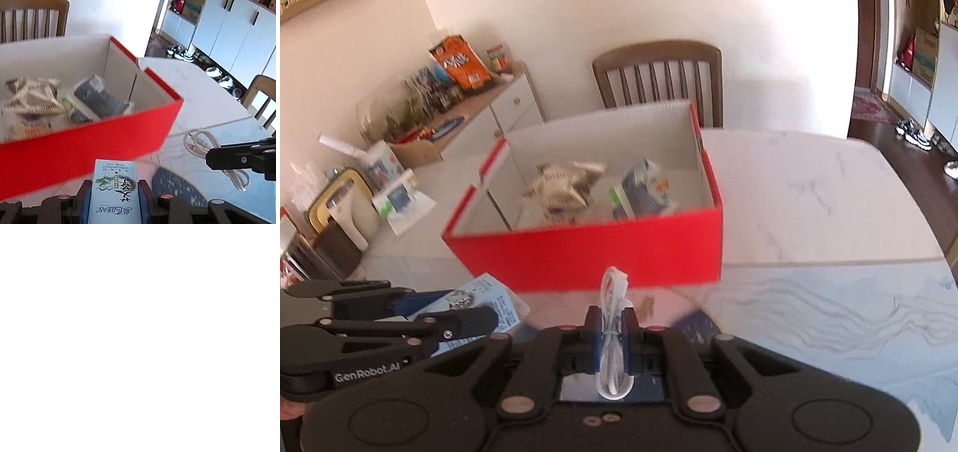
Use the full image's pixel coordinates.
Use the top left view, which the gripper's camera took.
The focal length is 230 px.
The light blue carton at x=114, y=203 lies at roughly 4.8 inches from the camera.
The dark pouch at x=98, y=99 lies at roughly 13.8 inches from the camera.
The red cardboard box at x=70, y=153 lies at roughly 9.9 inches from the camera.
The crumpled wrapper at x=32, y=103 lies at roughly 11.4 inches from the camera.
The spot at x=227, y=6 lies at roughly 84.2 inches from the camera.
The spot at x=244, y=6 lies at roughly 77.5 inches from the camera.
